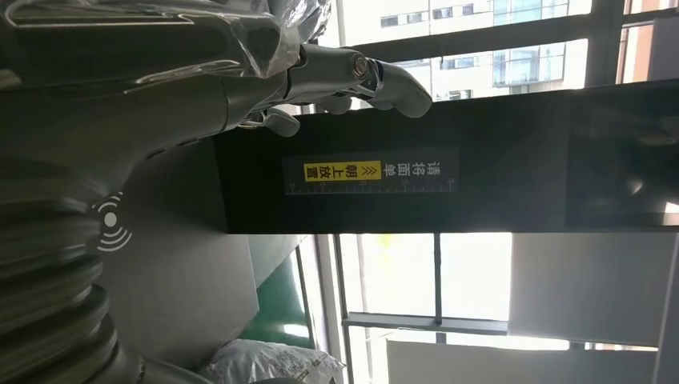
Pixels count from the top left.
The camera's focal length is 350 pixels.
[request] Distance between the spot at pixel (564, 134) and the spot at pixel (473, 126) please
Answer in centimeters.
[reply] That's roughly 8.2cm.
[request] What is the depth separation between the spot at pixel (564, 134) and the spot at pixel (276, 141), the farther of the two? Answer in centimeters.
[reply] The gap is 8.3cm.
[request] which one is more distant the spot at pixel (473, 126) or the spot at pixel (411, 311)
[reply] The farther one is the spot at pixel (411, 311).
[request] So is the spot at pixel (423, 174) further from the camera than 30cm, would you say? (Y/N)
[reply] Y
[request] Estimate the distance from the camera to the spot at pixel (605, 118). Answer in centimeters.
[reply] 31.5cm, roughly.
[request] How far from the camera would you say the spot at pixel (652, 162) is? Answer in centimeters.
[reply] I'd estimate 31.2cm.
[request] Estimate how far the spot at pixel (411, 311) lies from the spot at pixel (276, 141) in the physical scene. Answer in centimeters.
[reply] Around 334.8cm.
